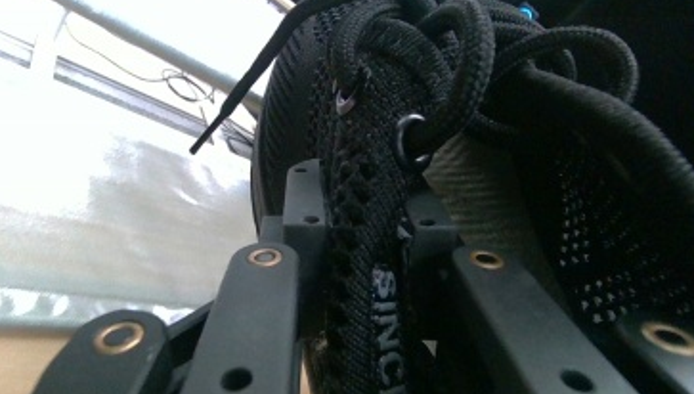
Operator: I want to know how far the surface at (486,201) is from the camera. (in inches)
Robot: 5.4 inches
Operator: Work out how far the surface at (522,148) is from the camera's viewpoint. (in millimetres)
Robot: 119 millimetres
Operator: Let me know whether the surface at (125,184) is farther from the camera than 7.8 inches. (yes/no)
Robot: yes
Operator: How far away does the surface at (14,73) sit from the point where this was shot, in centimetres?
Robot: 37.8 centimetres
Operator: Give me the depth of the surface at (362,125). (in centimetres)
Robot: 9.6 centimetres
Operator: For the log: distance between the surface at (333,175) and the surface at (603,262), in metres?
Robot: 0.068 metres
